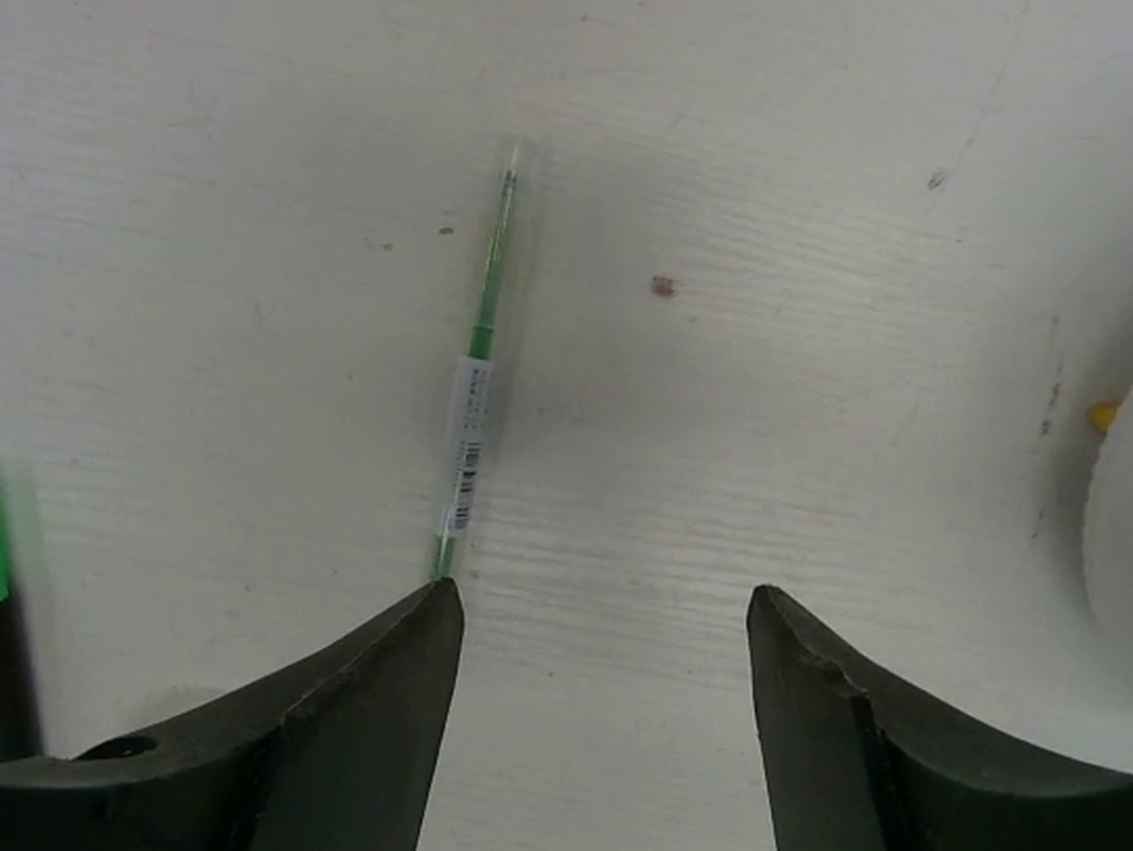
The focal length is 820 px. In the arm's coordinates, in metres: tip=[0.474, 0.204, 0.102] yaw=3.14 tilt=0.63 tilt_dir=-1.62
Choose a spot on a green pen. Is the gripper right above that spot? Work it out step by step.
Green pen: at (467, 415)
Where the gripper would land: (607, 497)
Gap right in the picture ≈ -0.037 m
Gap up in the picture ≈ 0.023 m
Picture right, in the arm's axes = (cos(yaw), sin(yaw)) = (cos(3.14), sin(3.14)) = (-1.000, 0.002)
Picture up, in the arm's axes = (-sin(yaw), cos(yaw)) = (-0.002, -1.000)
Move = gap right × picture right + gap up × picture up = -0.037 × (-1.000, 0.002) + 0.023 × (-0.002, -1.000) = (0.037, -0.023) m
Target = tip + move = (0.474, 0.204) + (0.037, -0.023) = (0.511, 0.181) m
Distance to move = √(0.037² + (-0.023)²) = 0.044 m
Lined up (within 0.02 m)? 0.044 ≥ 0.02, so no
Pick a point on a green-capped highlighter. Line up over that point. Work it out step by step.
Green-capped highlighter: at (3, 718)
Where the gripper would land: (607, 497)
Gap right in the picture ≈ -0.168 m
Gap up in the picture ≈ -0.060 m
Picture right, in the arm's axes = (cos(yaw), sin(yaw)) = (cos(3.14), sin(3.14)) = (-1.000, 0.002)
Picture up, in the arm's axes = (-sin(yaw), cos(yaw)) = (-0.002, -1.000)
Move = gap right × picture right + gap up × picture up = -0.168 × (-1.000, 0.002) + (-0.060) × (-0.002, -1.000) = (0.168, 0.060) m
Target = tip + move = (0.474, 0.204) + (0.168, 0.060) = (0.642, 0.264) m
Distance to move = √(0.168² + 0.060²) = 0.178 m
Lined up to begin with (within 0.02 m)? 0.178 ≥ 0.02, so no
